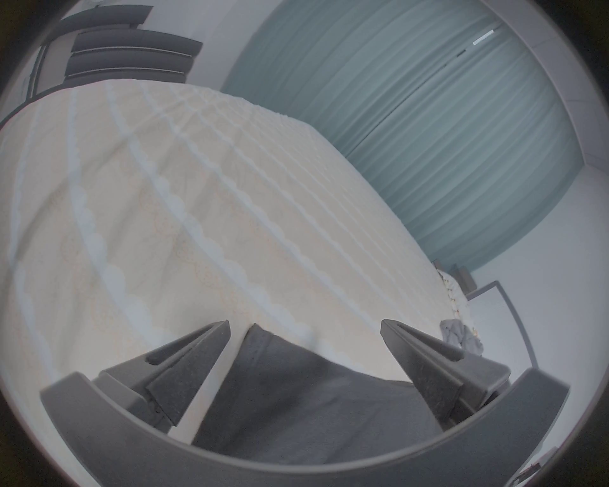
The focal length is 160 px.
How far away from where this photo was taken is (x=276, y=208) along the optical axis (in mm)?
220

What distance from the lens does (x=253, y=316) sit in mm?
124

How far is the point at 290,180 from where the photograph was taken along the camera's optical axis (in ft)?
0.958

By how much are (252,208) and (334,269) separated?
13.7 centimetres

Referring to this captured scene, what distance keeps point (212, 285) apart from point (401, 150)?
1527 millimetres

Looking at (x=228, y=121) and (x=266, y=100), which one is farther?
(x=266, y=100)

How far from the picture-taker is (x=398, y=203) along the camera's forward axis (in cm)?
130.8

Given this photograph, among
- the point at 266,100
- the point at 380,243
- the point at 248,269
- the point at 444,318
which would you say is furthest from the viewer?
the point at 266,100

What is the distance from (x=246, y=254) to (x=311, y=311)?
8.7 centimetres

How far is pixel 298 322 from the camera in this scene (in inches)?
5.79

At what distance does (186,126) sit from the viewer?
0.624 ft

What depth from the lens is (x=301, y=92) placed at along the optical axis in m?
1.184

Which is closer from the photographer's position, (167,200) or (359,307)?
(167,200)

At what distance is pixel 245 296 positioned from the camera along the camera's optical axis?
129 mm

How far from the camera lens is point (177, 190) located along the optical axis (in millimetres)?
134

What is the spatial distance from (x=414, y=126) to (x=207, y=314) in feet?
5.310

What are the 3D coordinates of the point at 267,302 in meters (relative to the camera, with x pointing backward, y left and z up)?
(-0.139, 0.032, -0.052)

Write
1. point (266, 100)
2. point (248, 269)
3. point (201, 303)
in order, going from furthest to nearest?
point (266, 100)
point (248, 269)
point (201, 303)

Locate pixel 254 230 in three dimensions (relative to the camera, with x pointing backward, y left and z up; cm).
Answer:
(-17.4, 5.4, 1.4)

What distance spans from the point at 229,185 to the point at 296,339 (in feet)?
0.617

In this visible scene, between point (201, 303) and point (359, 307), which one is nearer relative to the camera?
point (201, 303)

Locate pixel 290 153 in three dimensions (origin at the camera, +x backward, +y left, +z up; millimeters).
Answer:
(-383, 34, 229)
